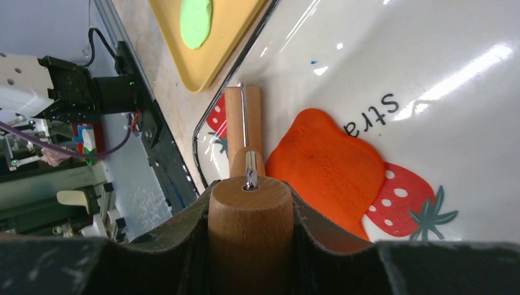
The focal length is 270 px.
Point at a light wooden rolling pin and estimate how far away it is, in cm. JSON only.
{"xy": [249, 216], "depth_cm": 7.9}
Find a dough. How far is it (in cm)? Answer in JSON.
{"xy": [190, 23], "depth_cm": 28.9}
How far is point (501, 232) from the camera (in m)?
0.126
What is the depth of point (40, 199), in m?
4.259
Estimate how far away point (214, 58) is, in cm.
27.5
